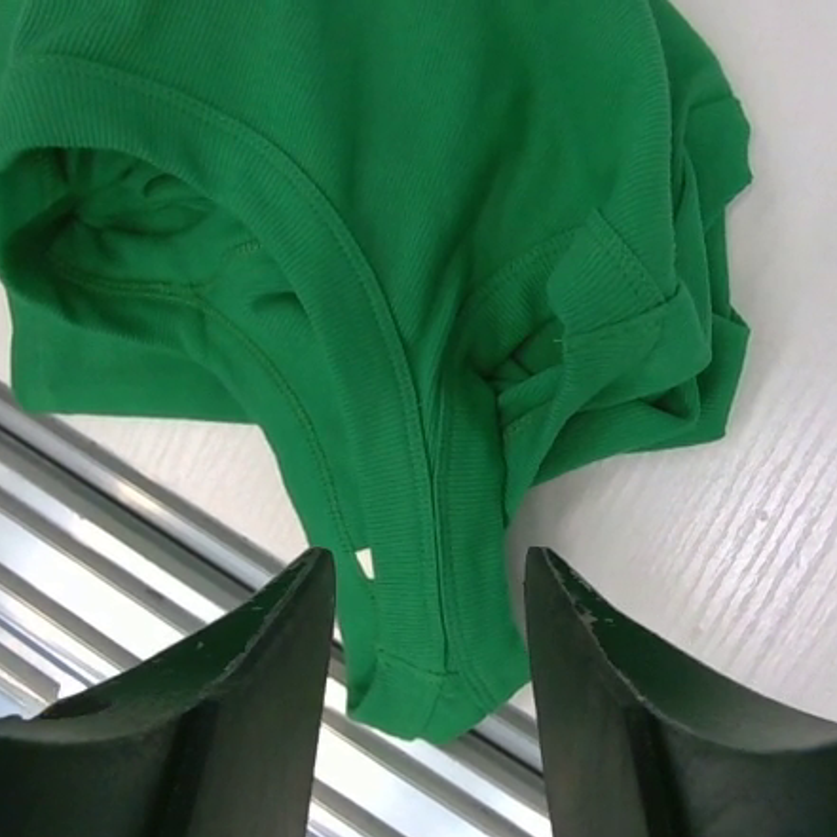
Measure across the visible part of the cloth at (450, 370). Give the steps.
Physical size ≈ 26.3 cm
Edge pixels: (14, 370), (739, 370)
Size in the image = 739 − 14 = 725 px
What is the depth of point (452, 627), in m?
0.238
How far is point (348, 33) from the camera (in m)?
0.212
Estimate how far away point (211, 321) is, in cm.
25.8
